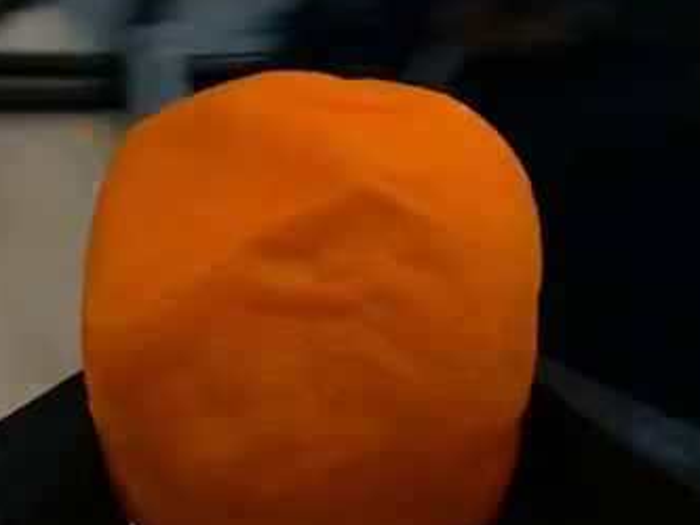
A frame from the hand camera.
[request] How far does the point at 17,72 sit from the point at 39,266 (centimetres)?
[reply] 23.4 cm
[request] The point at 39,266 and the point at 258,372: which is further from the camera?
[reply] the point at 39,266
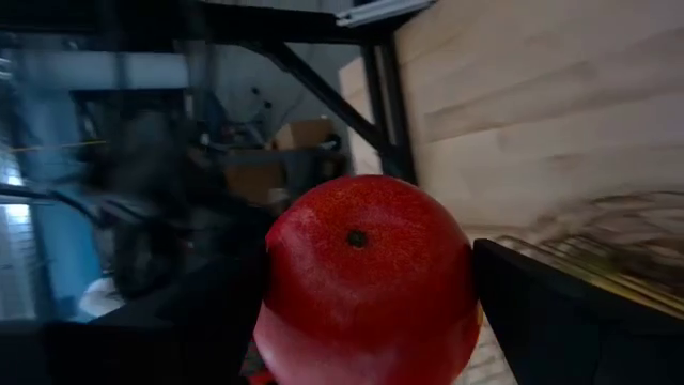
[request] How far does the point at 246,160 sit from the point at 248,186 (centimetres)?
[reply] 17.4 cm
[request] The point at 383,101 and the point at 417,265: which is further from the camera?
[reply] the point at 383,101
